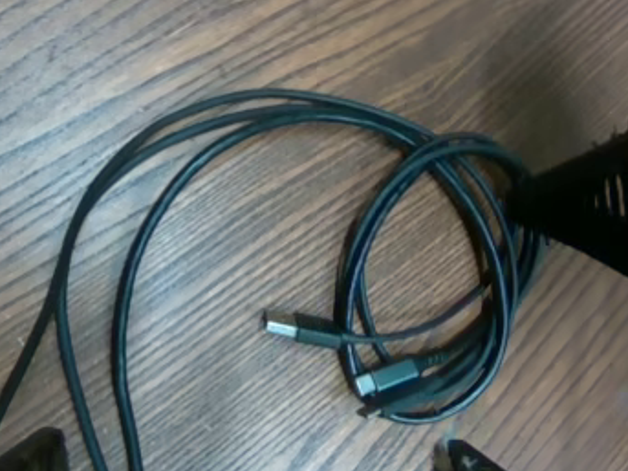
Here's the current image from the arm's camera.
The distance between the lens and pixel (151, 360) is 8.7in.
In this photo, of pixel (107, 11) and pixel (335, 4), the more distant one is pixel (335, 4).
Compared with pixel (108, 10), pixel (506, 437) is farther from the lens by 2.3in.
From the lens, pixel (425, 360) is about 10.4in away.
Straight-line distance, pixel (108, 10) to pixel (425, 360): 7.6in.
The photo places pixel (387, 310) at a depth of 10.3in.
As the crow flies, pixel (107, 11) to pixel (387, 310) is 6.6in.
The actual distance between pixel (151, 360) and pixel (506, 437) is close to 6.7in.
